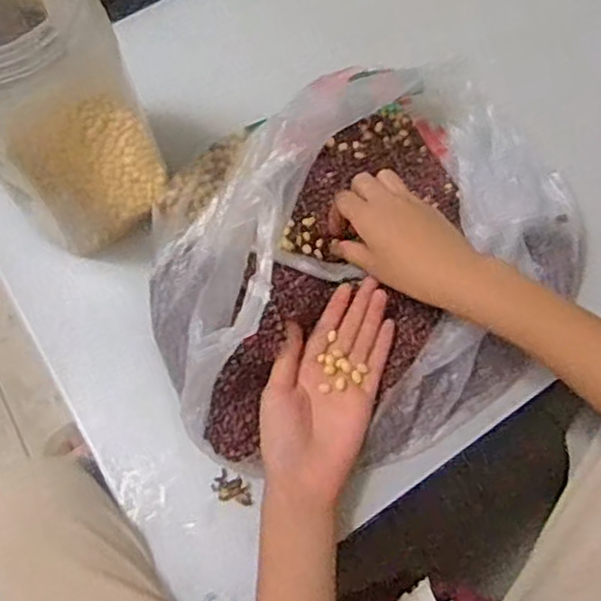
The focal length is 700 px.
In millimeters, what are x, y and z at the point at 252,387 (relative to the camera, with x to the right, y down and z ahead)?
(-34, 61, 503)

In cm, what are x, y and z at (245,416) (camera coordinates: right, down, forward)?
(-3.9, 8.1, 50.0)

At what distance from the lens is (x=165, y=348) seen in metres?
0.520

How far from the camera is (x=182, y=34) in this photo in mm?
677

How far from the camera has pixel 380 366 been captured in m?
0.489

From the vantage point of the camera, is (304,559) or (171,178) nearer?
(304,559)

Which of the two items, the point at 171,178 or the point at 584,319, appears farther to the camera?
the point at 171,178

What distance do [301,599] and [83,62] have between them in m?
0.355

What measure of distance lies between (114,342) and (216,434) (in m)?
0.119

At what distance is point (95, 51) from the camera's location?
441 millimetres

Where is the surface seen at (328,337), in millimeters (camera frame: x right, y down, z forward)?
(20, 25, 496)

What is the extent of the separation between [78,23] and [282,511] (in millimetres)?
329

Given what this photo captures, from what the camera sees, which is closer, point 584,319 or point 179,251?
point 584,319

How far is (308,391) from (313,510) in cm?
7.8

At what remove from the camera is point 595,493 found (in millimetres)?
512

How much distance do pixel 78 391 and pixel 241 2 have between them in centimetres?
42.8

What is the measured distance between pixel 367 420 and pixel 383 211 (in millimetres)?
144

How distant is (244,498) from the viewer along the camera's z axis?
493 millimetres

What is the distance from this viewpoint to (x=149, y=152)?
55.9cm

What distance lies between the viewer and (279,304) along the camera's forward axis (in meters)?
0.515

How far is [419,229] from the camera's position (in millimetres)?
468
